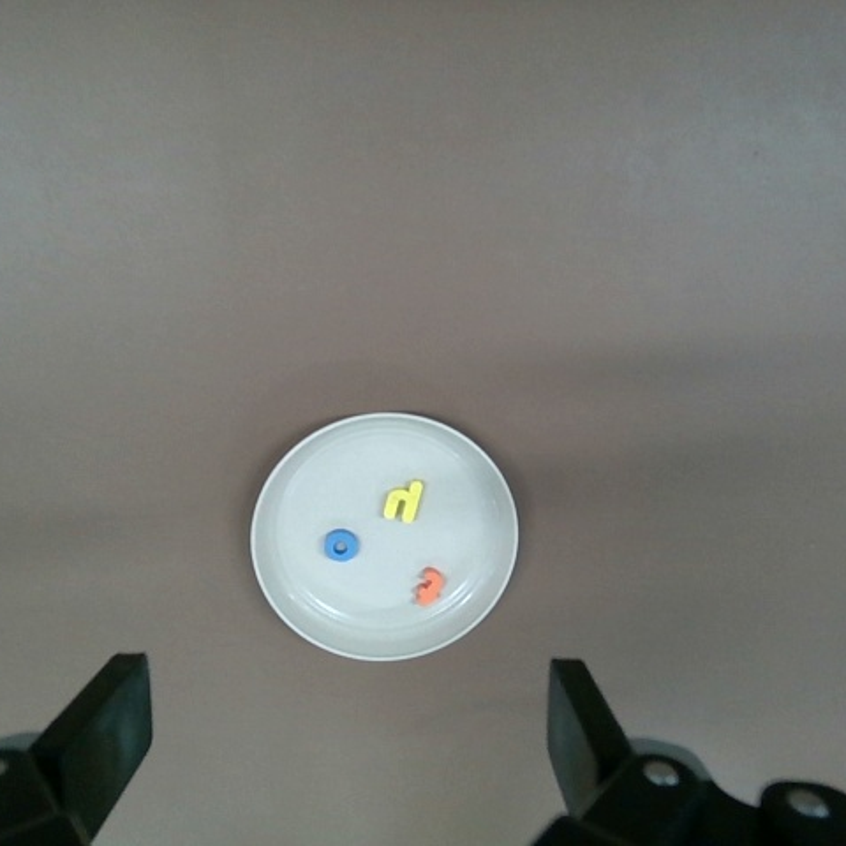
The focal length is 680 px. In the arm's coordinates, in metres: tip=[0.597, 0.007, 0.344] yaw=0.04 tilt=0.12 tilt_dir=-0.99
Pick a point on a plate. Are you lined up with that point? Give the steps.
Plate: pixel (386, 519)
Spot straight below the gripper: (351, 404)
Gap right in the image ≈ 0.024 m
Gap up in the image ≈ -0.089 m
Image right, in the arm's axes = (cos(yaw), sin(yaw)) = (cos(0.04), sin(0.04)) = (0.999, 0.040)
Image up, in the arm's axes = (-sin(yaw), cos(yaw)) = (-0.040, 0.999)
Move = gap right · image right + gap up · image up = 0.024 · (0.999, 0.040) + (-0.089) · (-0.040, 0.999) = (0.028, -0.088) m
New position = tip + move = (0.597, 0.007) + (0.028, -0.088) = (0.625, -0.081) m
Length of the move = √(0.028² + (-0.088)²) = 0.092 m
Lined up (within 0.02 m)? 0.092 ≥ 0.02, so no
